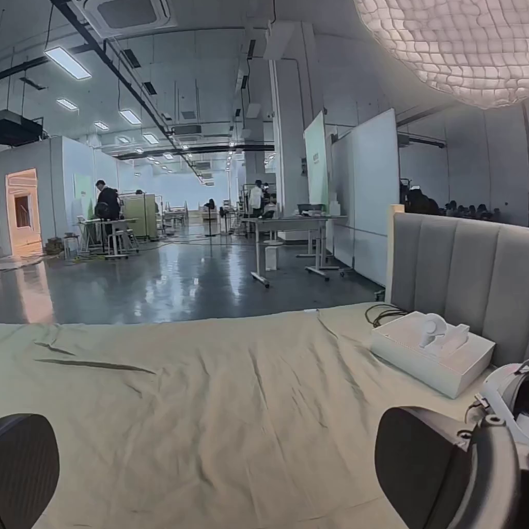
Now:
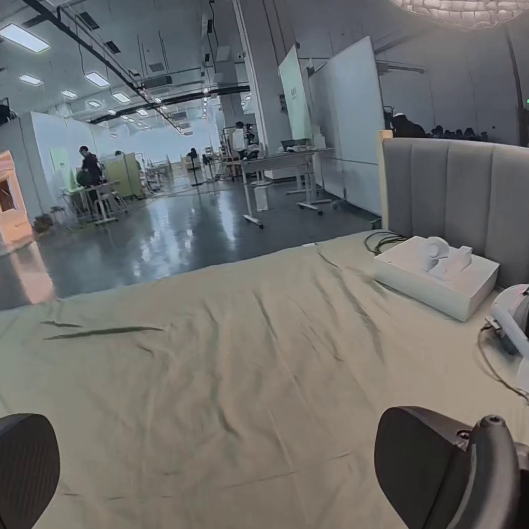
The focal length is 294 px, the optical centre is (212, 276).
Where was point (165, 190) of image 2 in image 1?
[178, 236]
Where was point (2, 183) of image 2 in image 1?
[22, 199]
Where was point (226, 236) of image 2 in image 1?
[231, 290]
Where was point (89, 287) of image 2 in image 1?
[88, 318]
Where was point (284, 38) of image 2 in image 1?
[313, 103]
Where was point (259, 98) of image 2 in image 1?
[282, 159]
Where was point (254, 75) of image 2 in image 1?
[280, 136]
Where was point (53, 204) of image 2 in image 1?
[68, 230]
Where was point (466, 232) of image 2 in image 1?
[465, 311]
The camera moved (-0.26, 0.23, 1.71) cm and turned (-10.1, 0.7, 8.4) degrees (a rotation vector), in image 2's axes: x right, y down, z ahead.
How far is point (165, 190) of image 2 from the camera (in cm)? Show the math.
Same point in image 1: (178, 236)
Lens distortion: small
With the camera's turn undone = (178, 236) rotated by (10.1, -0.7, -8.4) degrees = (163, 187)
Parallax in y = 187 - 190 = -3 px, too small to triangulate
Estimated depth ≈ 641.3 cm
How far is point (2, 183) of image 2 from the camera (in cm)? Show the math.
Same point in image 1: (22, 199)
Lens distortion: too large to triangulate
Estimated depth ≈ 599.4 cm
